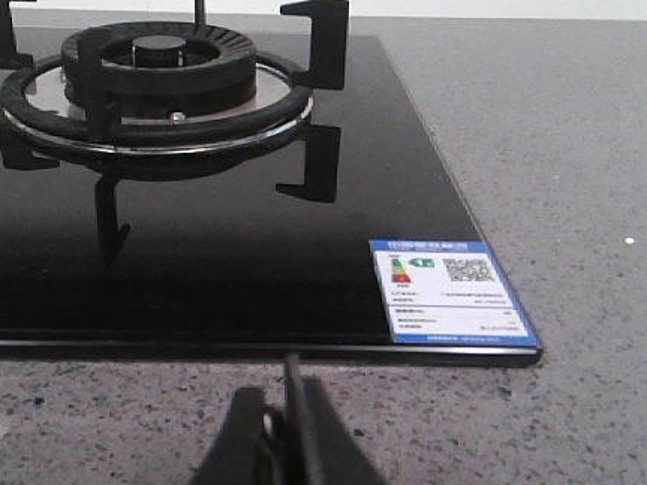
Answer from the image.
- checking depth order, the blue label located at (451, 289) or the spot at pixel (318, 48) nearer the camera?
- The blue label located at (451, 289)
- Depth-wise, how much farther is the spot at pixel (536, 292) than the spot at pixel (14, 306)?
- 3.9 cm
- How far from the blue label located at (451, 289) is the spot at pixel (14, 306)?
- 15.2 cm
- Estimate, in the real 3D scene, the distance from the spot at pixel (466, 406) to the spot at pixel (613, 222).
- 15.6 cm
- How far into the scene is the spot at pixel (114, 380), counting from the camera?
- 21.9 cm
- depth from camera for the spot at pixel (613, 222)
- 33.9 cm
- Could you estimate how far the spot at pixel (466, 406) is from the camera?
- 22.3 cm
